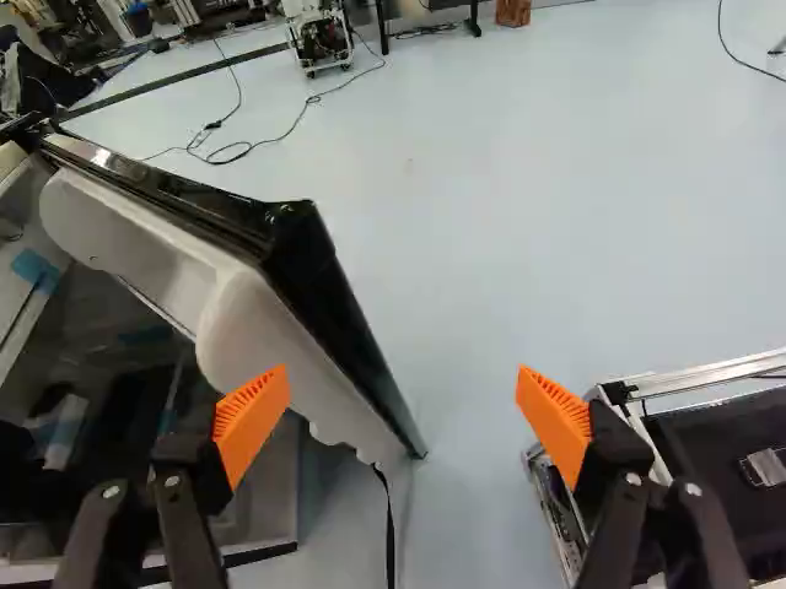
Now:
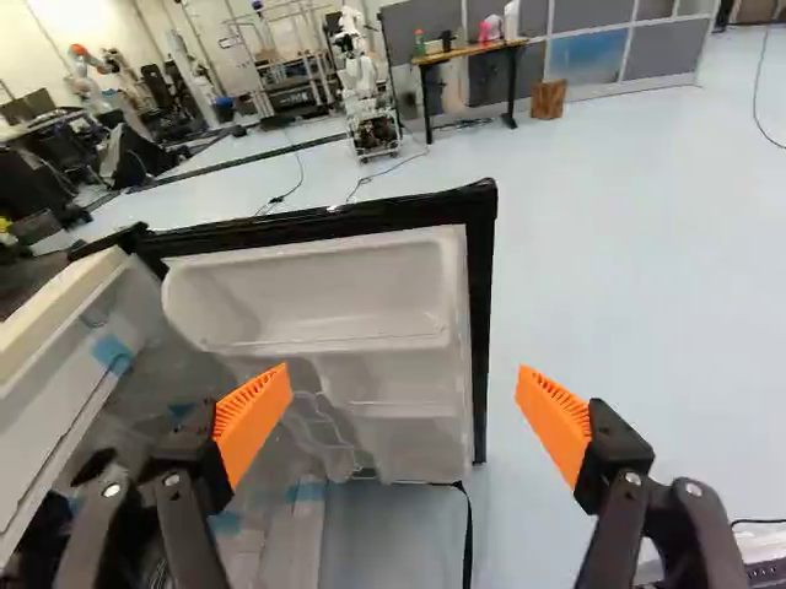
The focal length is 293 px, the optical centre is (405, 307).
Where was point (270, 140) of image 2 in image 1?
[199, 54]
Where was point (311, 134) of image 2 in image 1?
[246, 44]
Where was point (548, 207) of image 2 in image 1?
[510, 127]
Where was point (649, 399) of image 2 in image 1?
[589, 305]
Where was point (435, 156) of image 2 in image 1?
[391, 70]
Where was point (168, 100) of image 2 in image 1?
[70, 11]
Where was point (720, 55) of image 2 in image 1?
out of view
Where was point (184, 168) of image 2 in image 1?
[100, 95]
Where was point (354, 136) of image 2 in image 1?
[297, 45]
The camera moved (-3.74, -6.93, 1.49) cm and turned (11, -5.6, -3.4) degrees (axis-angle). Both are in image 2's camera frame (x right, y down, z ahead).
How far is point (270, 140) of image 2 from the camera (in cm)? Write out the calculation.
Match in image 1: (199, 54)
Lens distortion: too large to triangulate
Depth by eye: about 448.9 cm
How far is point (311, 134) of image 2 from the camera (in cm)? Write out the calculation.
Match in image 1: (246, 44)
Lens distortion: small
With the camera's turn undone = (246, 44) rotated by (-11, 5.6, 3.4) degrees = (311, 133)
Disparity in y = 133 - 134 = -1 px, too small to triangulate
Depth by eye: about 433.2 cm
